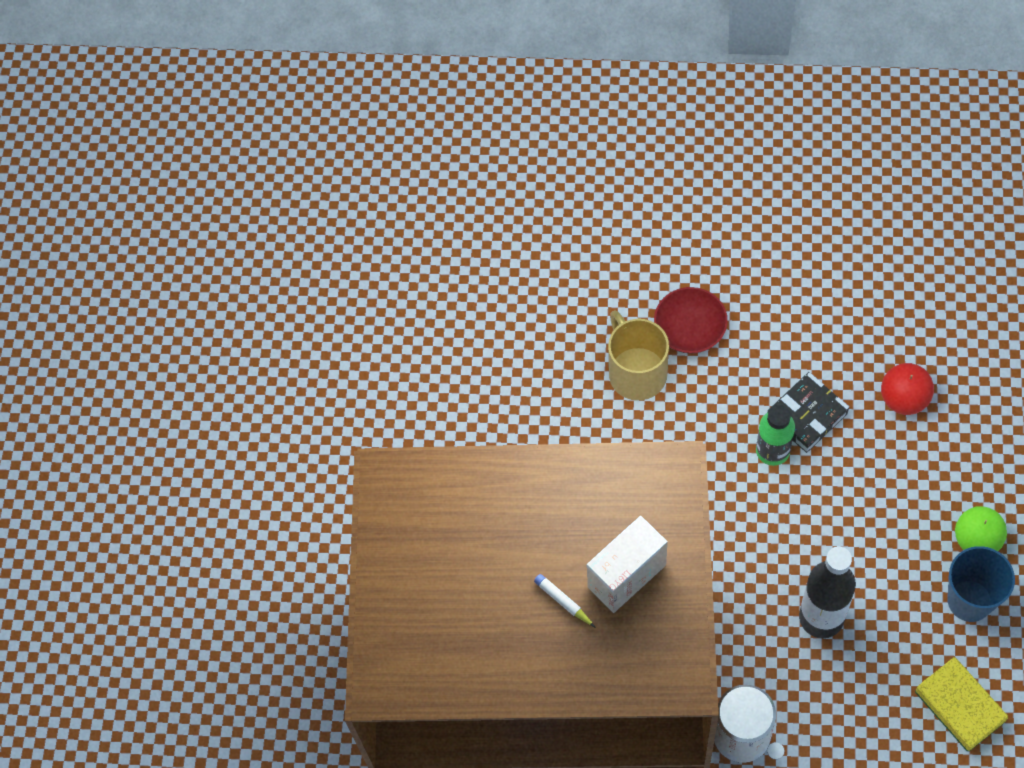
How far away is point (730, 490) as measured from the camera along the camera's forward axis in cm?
266.8

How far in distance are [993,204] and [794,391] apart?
432 mm

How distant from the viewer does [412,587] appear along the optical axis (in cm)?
215.8

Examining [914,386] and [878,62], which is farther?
[878,62]

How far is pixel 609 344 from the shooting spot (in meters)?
2.668

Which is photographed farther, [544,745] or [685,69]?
[685,69]

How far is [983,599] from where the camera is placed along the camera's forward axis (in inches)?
101.63

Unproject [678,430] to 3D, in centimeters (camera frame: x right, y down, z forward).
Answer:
(23.1, 6.4, 270.9)

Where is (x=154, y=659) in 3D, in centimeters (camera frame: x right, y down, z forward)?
(-47.8, 36.8, 261.0)

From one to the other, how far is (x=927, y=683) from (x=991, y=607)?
13.1 centimetres

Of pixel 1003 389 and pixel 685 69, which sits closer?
pixel 1003 389

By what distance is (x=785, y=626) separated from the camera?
2584 mm

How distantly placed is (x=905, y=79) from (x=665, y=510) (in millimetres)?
1045

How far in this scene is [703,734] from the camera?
2.286 metres

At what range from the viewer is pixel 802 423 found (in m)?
2.675

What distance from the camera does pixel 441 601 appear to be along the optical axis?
2149mm

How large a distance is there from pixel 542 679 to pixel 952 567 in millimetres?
672
